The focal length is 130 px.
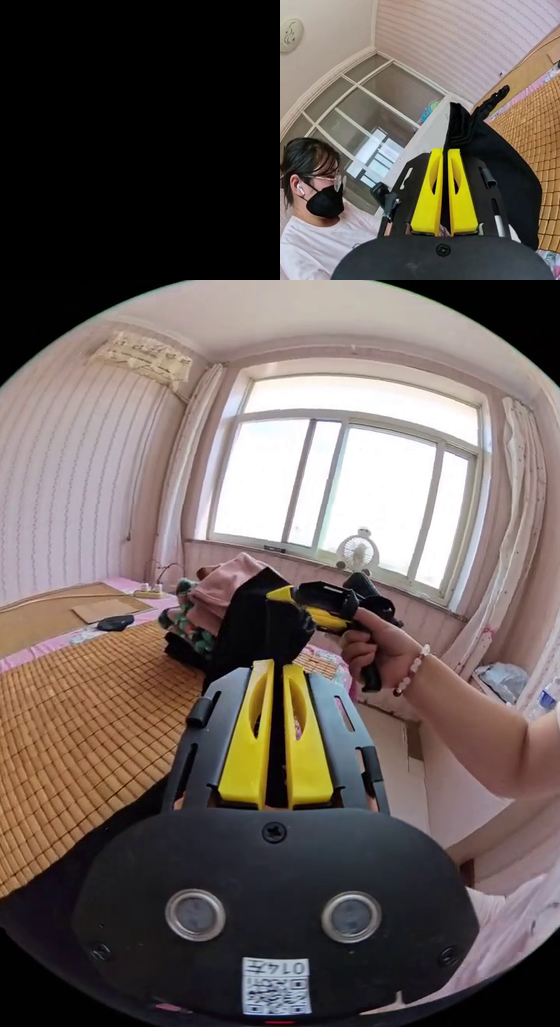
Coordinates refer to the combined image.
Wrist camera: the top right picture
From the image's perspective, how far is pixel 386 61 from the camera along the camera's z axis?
2.091m

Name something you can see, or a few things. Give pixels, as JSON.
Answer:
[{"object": "pants", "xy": [494, 171]}]

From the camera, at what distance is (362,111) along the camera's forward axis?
173.3cm

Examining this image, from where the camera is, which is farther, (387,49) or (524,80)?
(387,49)

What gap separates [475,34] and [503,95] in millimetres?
910

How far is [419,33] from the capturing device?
1.482 metres

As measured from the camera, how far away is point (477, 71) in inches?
59.59

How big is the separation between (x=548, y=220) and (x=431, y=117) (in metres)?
1.727

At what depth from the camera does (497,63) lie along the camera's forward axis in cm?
126.0

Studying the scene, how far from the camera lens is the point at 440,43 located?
4.838 feet

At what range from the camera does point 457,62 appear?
157.9 centimetres

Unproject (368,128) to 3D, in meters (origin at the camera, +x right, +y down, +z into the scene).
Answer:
(-0.689, -0.163, 1.686)

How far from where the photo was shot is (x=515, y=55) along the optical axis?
1036 mm

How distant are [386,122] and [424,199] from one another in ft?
5.977

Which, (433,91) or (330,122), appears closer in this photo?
(330,122)

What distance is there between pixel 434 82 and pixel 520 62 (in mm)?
1378

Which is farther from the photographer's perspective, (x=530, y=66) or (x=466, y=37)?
(x=466, y=37)

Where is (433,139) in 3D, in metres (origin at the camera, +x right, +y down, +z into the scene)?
(0.177, -0.007, 1.674)
